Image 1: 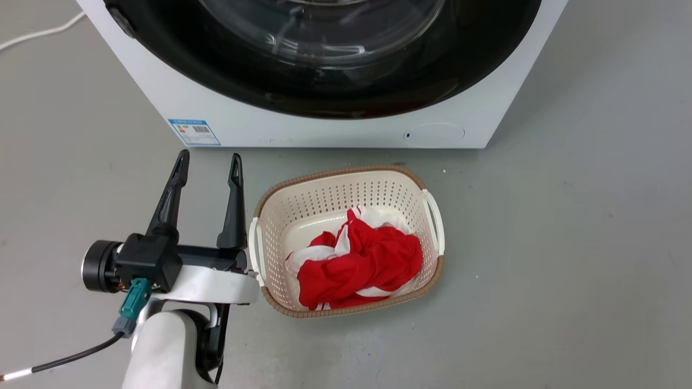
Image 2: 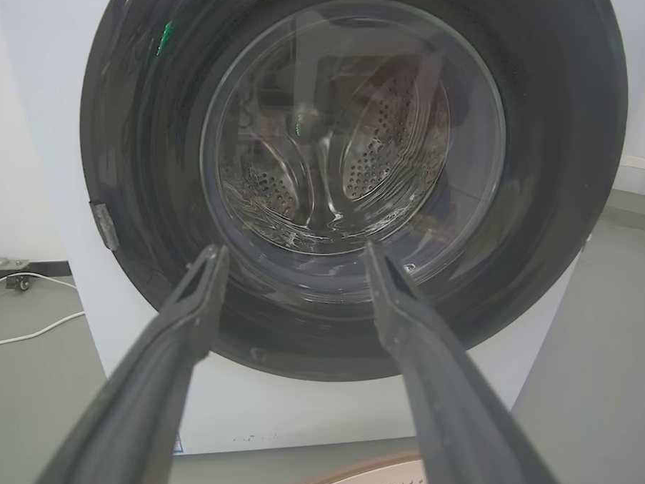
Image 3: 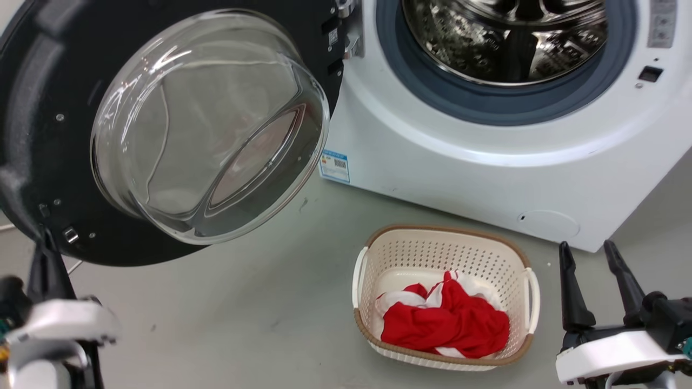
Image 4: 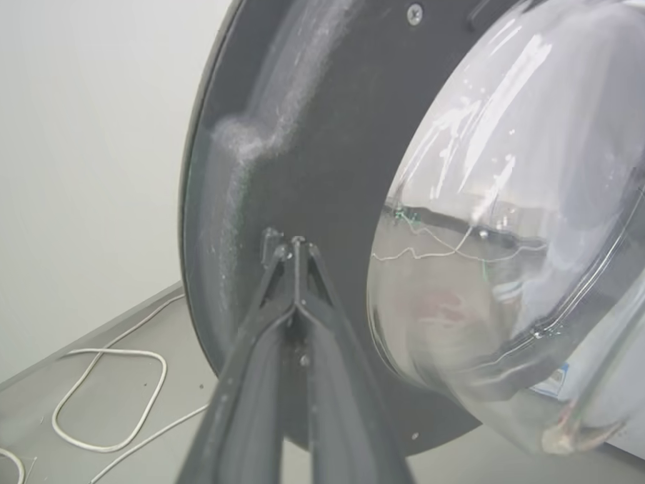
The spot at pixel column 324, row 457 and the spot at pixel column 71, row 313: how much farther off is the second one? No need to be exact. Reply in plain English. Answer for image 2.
The difference in camera distance, the spot at pixel column 71, row 313 minus the spot at pixel column 324, row 457, is 30cm.
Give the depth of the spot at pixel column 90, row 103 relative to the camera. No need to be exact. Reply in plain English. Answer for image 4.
The distance between the camera and the spot at pixel column 90, row 103 comes out to 63cm.
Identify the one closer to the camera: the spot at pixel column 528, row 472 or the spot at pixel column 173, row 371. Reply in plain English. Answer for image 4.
Between the spot at pixel column 528, row 472 and the spot at pixel column 173, row 371, the one more in the foreground is the spot at pixel column 528, row 472.
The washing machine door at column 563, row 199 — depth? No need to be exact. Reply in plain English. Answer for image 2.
The camera is separated from the washing machine door at column 563, row 199 by 36cm.
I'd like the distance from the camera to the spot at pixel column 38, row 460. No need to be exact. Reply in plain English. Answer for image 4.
From the lens, the spot at pixel column 38, row 460 is about 64cm away.
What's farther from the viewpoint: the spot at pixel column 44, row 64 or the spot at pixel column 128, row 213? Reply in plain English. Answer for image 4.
Comparing how far the spot at pixel column 44, row 64 and the spot at pixel column 128, row 213 are from the camera, the farther is the spot at pixel column 128, row 213.
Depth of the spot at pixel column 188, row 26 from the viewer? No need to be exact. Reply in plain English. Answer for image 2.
Seen from the camera, the spot at pixel column 188, row 26 lies at a depth of 26cm.
